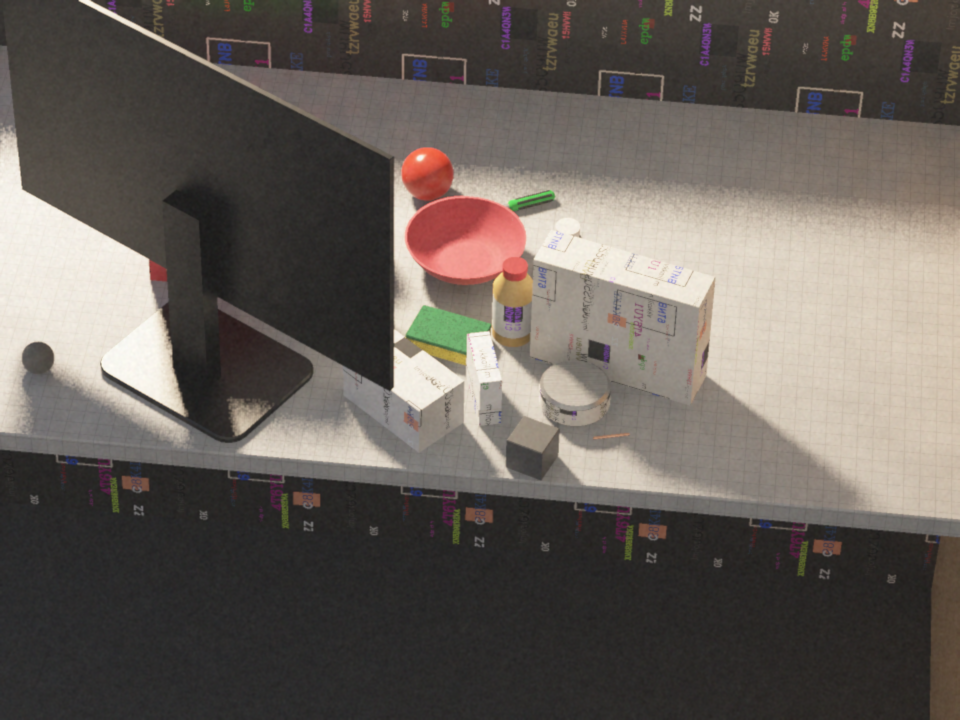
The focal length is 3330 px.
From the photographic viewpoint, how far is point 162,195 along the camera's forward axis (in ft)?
12.66

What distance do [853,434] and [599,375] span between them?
31.0 cm

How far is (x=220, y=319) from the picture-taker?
4.07 m

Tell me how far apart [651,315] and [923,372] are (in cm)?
36.5

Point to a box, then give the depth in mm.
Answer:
[622, 316], 3935 mm

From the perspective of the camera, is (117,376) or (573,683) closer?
(117,376)

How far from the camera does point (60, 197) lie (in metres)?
3.99

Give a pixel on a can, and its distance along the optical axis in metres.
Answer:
[574, 393], 3.952 metres

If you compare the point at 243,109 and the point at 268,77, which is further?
the point at 268,77

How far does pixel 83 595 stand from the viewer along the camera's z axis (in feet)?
16.26

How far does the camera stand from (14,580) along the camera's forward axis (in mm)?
4974

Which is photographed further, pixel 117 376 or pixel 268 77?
pixel 268 77

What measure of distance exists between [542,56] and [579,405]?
623 mm

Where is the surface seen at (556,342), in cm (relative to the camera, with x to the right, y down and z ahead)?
(9.2, -2.1, 400.8)

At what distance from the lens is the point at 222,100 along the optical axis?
3.68m

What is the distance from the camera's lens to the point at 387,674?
4856 millimetres

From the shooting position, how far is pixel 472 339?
12.994 ft

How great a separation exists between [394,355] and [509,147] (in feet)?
1.60

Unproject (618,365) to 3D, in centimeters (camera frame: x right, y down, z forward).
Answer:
(16.6, 0.7, 399.2)
